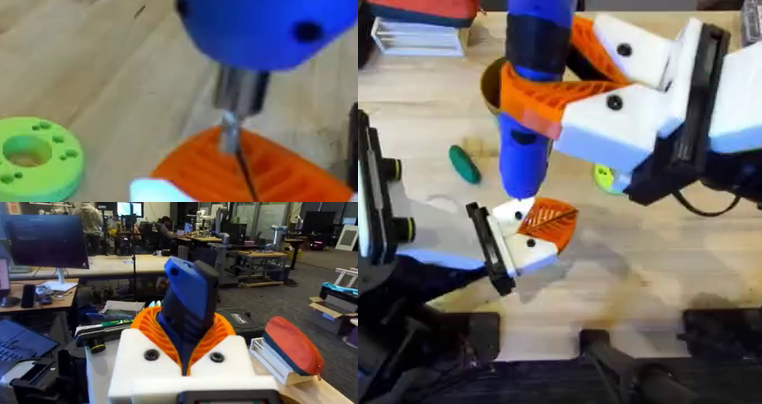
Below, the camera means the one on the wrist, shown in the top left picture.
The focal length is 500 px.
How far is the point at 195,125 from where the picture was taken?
0.49 metres

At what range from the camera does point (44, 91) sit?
470mm

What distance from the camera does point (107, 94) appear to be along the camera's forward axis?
0.49 metres

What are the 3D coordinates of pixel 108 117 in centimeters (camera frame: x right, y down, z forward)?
(-6.6, 1.5, 46.3)

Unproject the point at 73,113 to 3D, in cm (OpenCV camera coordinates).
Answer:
(-9.8, 1.1, 45.5)

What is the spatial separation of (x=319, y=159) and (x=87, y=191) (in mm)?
233

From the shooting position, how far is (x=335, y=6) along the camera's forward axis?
0.10 m

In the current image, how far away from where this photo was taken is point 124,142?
439 mm

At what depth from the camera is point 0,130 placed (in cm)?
38.1

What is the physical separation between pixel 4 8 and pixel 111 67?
0.16m

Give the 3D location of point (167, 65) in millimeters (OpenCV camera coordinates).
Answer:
(-14, -40, 570)

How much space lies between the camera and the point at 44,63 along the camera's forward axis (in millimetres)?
509

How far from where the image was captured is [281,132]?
0.52 metres

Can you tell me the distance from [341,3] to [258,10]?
0.01m

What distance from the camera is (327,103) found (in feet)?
1.93

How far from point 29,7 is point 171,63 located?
18.9cm
